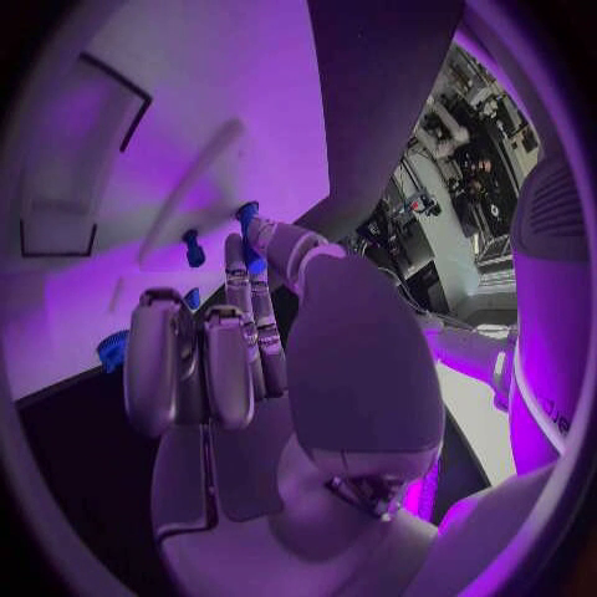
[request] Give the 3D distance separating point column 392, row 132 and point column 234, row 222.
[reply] About 21.0 cm
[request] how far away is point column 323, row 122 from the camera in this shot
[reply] About 9.9 cm
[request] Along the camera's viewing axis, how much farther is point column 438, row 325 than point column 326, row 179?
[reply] About 20.0 cm
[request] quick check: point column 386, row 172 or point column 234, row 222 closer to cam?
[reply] Point column 234, row 222
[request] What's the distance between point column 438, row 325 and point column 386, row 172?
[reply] About 37.2 cm
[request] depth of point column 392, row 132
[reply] About 15.1 cm
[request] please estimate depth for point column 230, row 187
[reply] About 10.0 cm
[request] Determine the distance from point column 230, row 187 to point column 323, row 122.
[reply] About 8.0 cm
